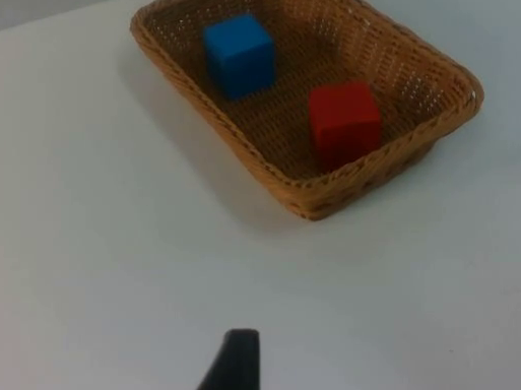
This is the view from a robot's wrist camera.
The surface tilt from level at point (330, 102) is 2 deg.
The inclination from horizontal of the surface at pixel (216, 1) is 77 deg.
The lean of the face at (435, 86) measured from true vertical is 16 deg.
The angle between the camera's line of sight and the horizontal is 49 deg.
